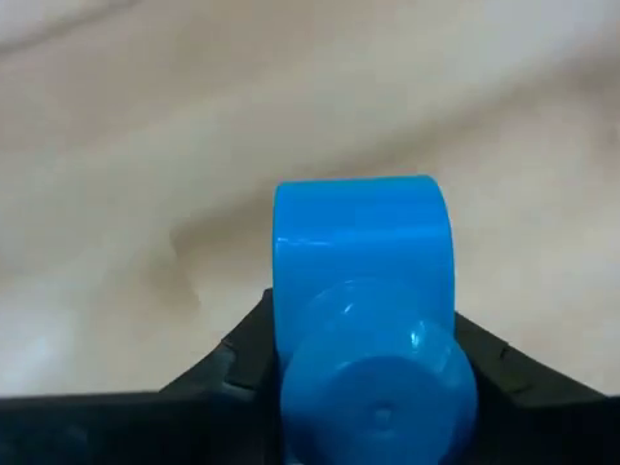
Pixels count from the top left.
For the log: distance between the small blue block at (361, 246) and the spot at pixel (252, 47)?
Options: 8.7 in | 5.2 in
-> 5.2 in
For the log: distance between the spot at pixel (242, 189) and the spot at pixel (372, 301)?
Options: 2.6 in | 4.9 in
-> 4.9 in
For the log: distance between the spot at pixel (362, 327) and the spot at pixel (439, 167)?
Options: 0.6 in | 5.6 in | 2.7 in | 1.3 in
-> 5.6 in
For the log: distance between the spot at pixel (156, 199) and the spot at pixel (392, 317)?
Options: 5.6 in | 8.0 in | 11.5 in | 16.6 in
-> 5.6 in
